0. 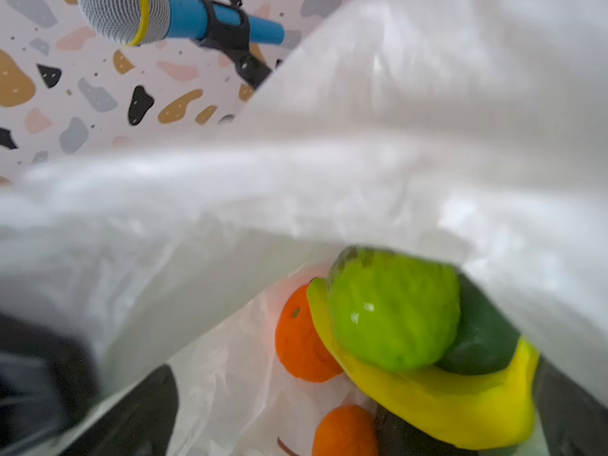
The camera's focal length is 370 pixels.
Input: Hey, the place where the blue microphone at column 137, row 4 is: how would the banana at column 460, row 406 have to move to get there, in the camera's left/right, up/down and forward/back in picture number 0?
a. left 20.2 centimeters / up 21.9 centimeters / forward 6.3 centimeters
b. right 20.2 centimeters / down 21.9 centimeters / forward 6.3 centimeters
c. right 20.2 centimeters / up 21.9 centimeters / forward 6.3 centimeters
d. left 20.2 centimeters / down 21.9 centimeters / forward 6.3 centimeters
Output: a
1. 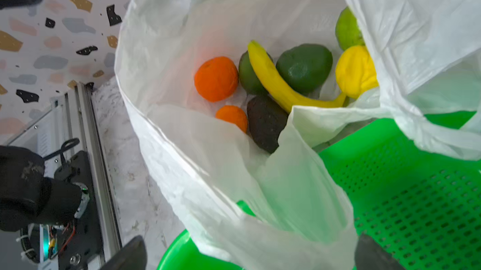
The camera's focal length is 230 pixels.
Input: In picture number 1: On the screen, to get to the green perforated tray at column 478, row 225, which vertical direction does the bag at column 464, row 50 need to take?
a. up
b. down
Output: b
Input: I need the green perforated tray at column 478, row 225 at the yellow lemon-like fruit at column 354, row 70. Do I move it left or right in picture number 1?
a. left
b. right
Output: a
